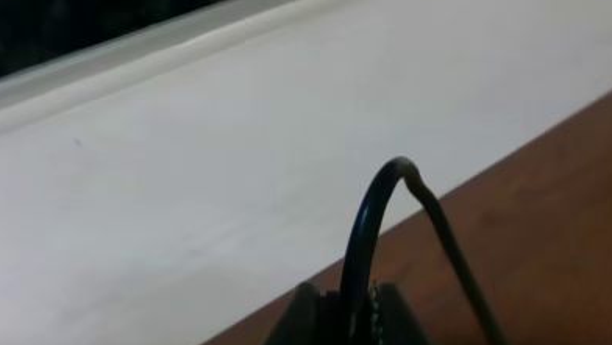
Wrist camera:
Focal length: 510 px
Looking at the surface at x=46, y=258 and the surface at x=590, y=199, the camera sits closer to the surface at x=46, y=258.
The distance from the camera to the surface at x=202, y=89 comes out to 19.1 inches.
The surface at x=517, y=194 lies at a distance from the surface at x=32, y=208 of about 24.7 inches.
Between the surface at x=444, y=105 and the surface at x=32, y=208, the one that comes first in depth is the surface at x=32, y=208.
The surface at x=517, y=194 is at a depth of 29.5 inches.
